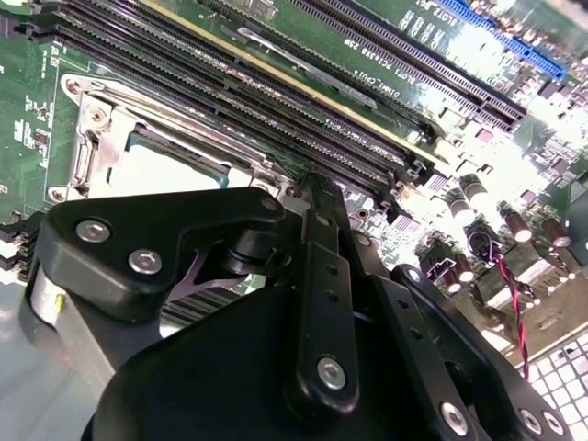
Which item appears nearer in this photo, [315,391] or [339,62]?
[315,391]

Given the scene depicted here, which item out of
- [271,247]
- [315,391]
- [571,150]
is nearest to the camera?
[315,391]

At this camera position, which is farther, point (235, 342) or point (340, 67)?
point (340, 67)

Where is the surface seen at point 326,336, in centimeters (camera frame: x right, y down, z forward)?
(0.7, 2.4, 7.2)

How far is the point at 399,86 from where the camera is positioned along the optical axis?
12.8cm

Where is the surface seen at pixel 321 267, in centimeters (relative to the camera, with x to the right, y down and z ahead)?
(0.7, 1.3, 9.3)

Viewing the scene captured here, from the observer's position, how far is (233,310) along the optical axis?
77 millimetres

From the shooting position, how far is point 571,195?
0.15 m

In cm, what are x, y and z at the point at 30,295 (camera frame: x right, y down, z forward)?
(-5.7, 1.7, 7.9)

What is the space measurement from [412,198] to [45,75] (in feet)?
0.48

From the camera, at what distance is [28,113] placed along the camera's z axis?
14.7 cm

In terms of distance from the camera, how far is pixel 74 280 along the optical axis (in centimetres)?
7.0

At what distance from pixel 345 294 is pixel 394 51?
0.08m

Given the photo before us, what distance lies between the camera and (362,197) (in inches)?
6.15

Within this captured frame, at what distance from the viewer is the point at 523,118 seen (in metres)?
0.12

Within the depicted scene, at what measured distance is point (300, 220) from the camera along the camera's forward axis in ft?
0.40

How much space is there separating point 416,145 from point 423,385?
0.08m

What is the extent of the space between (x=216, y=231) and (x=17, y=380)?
0.15 metres

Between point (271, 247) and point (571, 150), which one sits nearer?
point (271, 247)

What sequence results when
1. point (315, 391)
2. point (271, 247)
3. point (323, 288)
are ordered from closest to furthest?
1. point (315, 391)
2. point (323, 288)
3. point (271, 247)

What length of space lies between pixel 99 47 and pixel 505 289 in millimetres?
187

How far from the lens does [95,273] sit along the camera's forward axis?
0.07m

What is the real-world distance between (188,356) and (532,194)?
147mm
